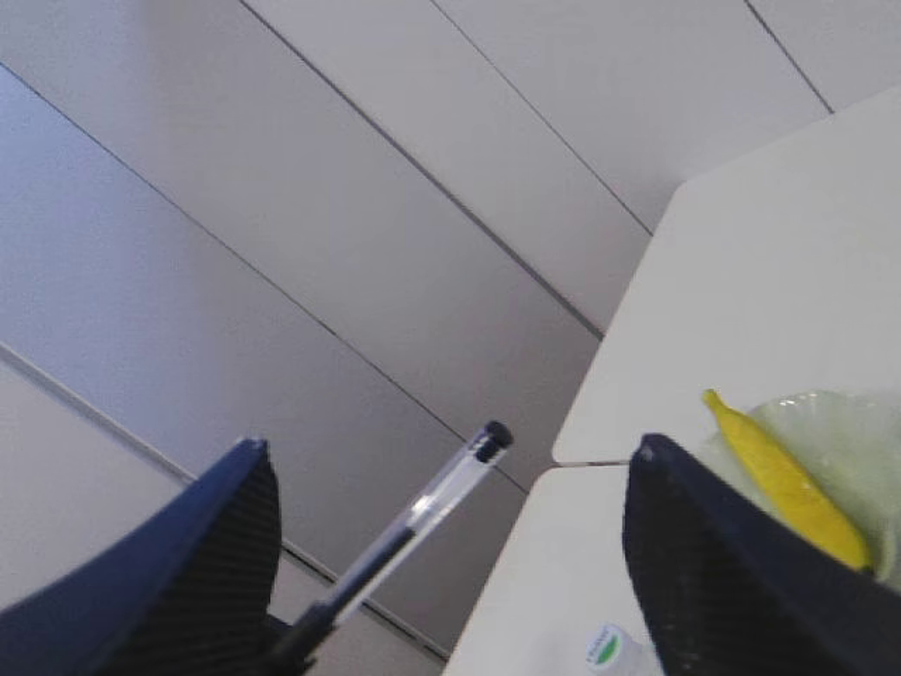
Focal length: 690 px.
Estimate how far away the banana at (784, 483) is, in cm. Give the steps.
True span ≈ 4.2 cm
Endpoints: (767, 499), (803, 468)
Apparent span = √((803 − 767)² + (499 − 468)²) = 48 px
Distance from the camera = focal length × true span ÷ apparent span = 690 × 4.2 ÷ 48 = 60.4 cm
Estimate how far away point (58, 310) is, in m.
1.22
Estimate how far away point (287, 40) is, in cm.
154.7
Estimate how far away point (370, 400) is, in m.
1.53
